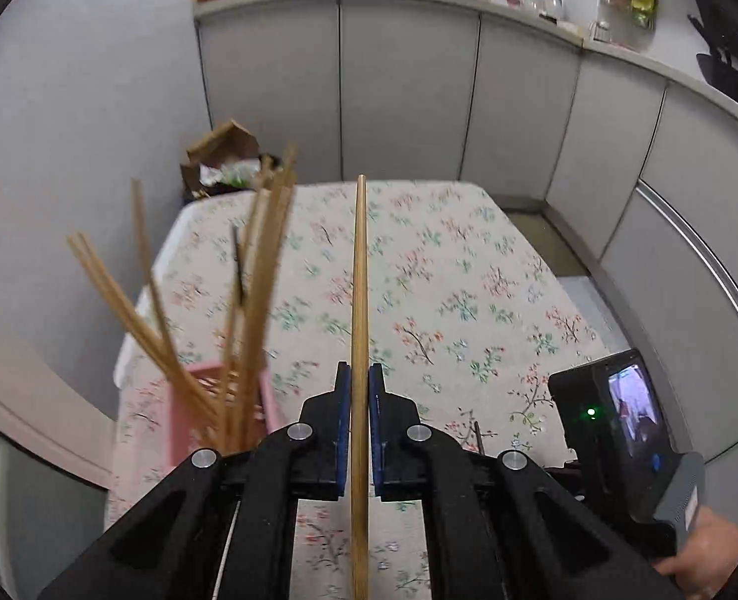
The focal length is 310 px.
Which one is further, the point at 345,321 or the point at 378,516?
the point at 345,321

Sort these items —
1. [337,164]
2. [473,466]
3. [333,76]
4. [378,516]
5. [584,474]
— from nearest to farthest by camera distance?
1. [473,466]
2. [584,474]
3. [378,516]
4. [333,76]
5. [337,164]

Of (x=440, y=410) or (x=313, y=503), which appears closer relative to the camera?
(x=313, y=503)

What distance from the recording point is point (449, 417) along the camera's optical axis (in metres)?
0.265

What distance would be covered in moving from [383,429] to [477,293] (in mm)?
320

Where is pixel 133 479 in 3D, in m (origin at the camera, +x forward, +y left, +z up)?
(0.186, 0.219, -0.169)

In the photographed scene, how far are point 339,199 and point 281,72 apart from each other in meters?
0.526

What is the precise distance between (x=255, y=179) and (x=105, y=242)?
1.138 ft

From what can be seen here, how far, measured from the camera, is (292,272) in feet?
1.258

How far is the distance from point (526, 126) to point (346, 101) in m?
0.605

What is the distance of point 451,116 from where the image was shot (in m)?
0.804

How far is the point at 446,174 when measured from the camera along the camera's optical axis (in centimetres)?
95.9

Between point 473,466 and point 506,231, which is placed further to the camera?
point 506,231

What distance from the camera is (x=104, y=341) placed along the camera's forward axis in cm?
35.5

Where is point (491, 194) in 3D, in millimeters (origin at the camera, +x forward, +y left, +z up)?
(1032, -455, 391)

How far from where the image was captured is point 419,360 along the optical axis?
308 mm

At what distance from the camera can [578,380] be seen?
115 millimetres

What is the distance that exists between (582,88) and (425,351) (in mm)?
1078

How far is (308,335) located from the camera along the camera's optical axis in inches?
12.67

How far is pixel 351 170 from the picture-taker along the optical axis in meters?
0.922

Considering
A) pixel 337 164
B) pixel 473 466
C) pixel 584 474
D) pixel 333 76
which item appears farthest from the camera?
pixel 337 164

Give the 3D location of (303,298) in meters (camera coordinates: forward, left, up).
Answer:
(0.356, 0.077, 0.002)

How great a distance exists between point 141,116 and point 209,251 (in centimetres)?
36.9
